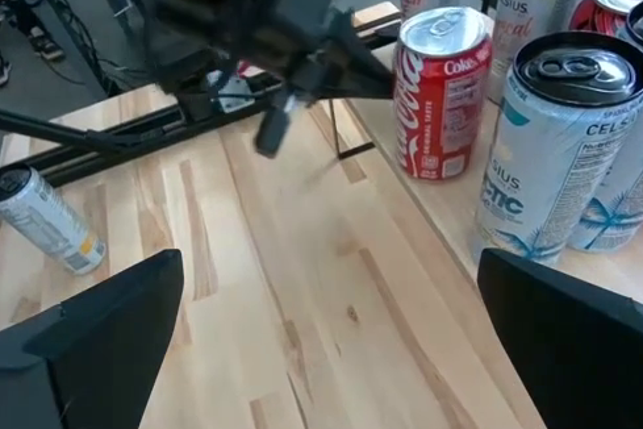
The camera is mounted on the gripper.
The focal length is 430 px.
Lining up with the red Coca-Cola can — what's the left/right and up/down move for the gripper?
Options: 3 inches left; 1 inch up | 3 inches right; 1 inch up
3 inches right; 1 inch up
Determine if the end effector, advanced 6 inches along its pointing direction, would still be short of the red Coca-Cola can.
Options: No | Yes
Yes
